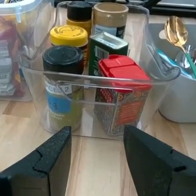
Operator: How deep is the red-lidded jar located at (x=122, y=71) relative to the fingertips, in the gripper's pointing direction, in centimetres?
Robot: 11.5cm
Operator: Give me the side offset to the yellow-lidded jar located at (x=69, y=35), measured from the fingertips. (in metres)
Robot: 0.026m to the left
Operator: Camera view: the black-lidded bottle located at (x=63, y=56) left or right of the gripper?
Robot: Left
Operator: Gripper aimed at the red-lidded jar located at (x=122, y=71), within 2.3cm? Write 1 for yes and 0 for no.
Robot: 0
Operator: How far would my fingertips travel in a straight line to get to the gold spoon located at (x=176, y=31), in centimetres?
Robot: 31.5cm
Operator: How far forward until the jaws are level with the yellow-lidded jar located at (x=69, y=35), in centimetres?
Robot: 14.8cm
